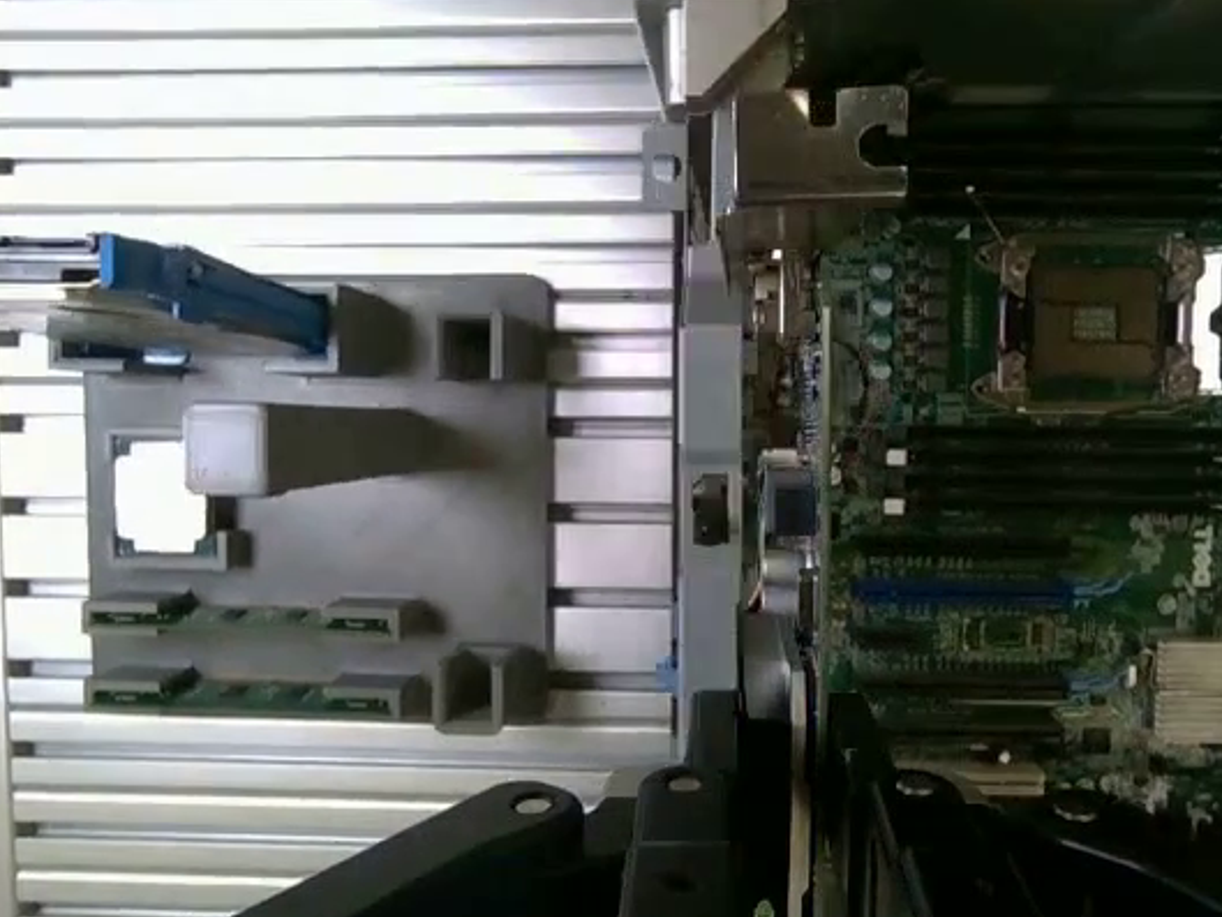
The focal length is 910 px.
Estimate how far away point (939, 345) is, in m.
0.39
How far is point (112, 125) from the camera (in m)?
0.42
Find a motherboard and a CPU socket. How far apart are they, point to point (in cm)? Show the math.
Motherboard: pixel (1119, 412), depth ≈ 38.4 cm
CPU socket: pixel (1093, 308), depth ≈ 38.3 cm
Offset across the image ≈ 4.5 cm
Depth offset = 38.4 − 38.3 = 0.1 cm
Distance = √(offset across the image² + depth offset²) = √(4.5² + 0.1²) = 4.5 cm
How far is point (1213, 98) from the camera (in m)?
0.37
